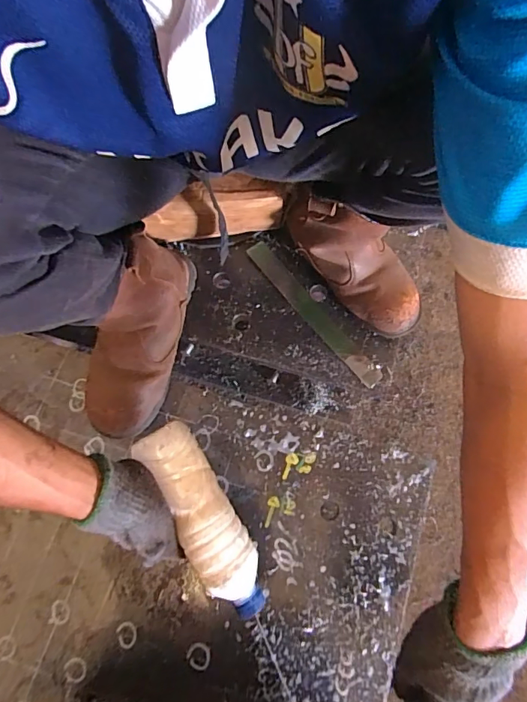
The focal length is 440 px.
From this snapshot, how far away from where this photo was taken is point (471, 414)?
0.265m

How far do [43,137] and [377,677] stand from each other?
0.650m

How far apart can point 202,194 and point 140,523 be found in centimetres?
39.1

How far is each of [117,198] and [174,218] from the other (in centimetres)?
22.4

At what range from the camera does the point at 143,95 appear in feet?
0.806

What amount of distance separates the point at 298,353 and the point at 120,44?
0.467m

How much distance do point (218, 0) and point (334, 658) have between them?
2.130 feet

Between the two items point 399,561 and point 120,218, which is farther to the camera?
point 399,561

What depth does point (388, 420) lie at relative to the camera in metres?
1.368

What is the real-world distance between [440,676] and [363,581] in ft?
0.722

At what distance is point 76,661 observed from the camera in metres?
0.580

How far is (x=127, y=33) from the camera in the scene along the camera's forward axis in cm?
20.6

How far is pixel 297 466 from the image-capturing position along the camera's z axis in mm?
611

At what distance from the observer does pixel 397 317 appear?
58.6cm

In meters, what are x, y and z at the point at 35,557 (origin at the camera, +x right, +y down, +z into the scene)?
(-0.277, 0.257, 0.613)

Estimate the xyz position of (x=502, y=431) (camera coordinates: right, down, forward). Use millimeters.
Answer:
(133, 44, 229)

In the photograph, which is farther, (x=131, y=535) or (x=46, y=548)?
(x=46, y=548)

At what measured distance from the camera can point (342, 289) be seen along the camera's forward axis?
61.3 cm

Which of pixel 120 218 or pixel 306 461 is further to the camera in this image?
pixel 306 461

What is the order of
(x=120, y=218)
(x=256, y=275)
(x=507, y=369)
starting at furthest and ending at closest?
(x=256, y=275) → (x=120, y=218) → (x=507, y=369)

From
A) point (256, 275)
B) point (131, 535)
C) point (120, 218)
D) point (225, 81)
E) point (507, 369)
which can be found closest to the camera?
point (507, 369)

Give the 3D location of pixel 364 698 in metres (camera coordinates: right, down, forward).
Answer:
(0.128, 0.415, 0.539)

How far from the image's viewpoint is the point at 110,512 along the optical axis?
16.75 inches
